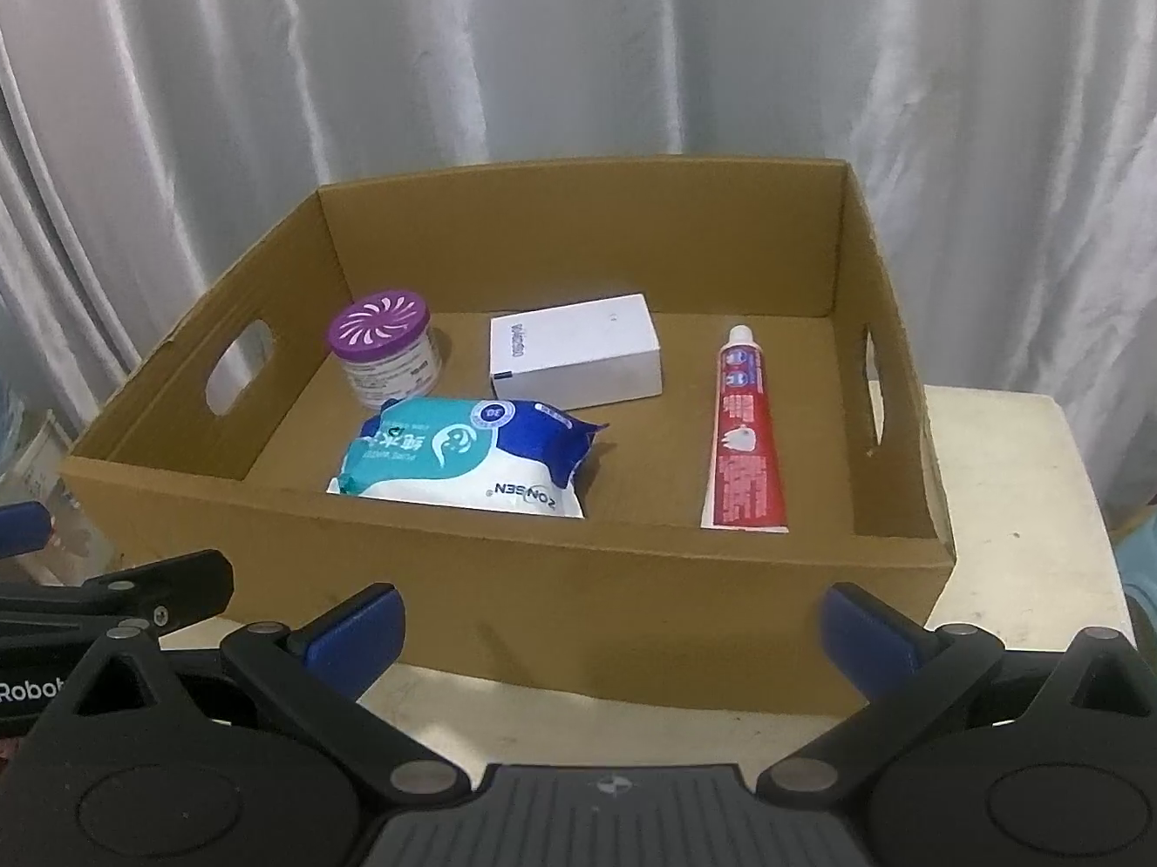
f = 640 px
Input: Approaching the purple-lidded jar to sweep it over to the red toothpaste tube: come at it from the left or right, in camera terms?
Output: left
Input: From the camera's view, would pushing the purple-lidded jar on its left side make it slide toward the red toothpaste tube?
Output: yes
